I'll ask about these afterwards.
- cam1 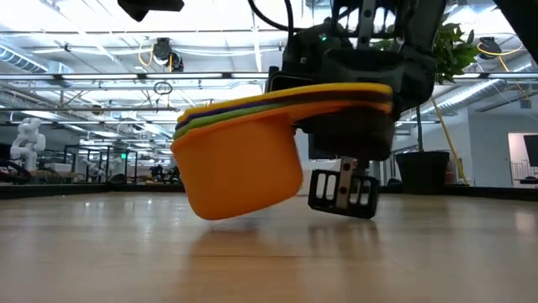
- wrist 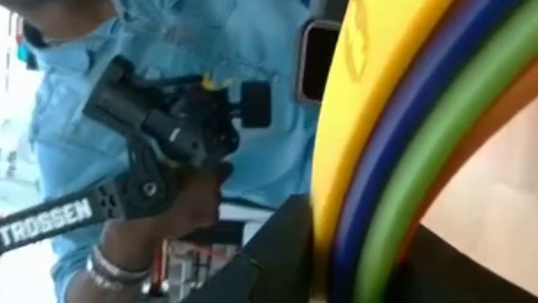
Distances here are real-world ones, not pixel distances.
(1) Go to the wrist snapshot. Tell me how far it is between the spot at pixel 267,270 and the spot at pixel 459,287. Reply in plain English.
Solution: It's about 27 mm.
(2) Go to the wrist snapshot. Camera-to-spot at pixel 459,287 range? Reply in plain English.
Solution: Roughly 64 mm from the viewpoint.
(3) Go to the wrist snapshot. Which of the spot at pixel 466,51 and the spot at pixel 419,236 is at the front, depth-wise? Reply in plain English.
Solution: Closer: the spot at pixel 466,51
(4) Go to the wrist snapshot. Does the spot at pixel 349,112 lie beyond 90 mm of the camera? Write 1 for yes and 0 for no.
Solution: 0
